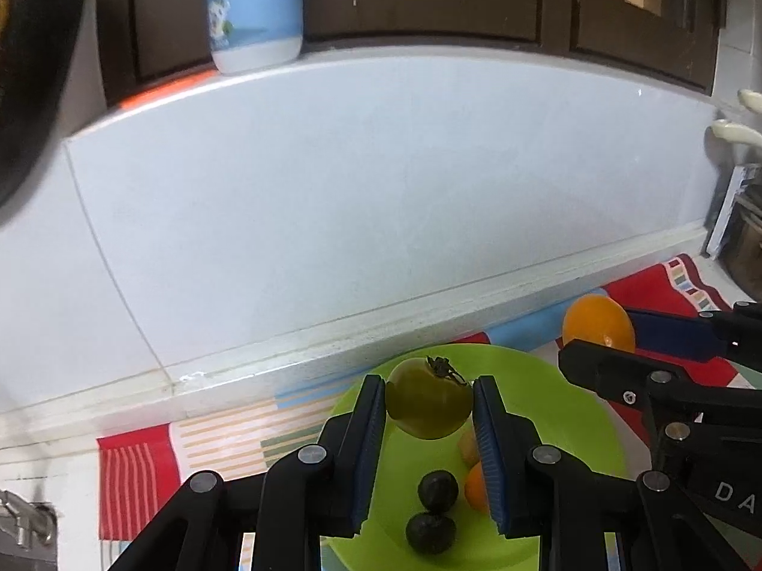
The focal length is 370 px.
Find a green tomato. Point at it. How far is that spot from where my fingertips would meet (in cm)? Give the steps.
Where the fingertips would meet: at (427, 388), depth ≈ 13.1 cm
Green tomato: at (427, 398), depth ≈ 10.4 cm
Forward = object depth - fingertip depth = 10.4 - 13.1 = -2.7 cm
Right of the fingertips ≈ 0.0 cm
Down from the fingertips ≈ -0.4 cm
Distance = √(forward² + right² + down²) = √((-2.7)² + 0.0² + (-0.4)²) = 2.7 cm
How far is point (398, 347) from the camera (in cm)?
29.7
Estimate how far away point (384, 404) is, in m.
0.108
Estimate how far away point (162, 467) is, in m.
0.210
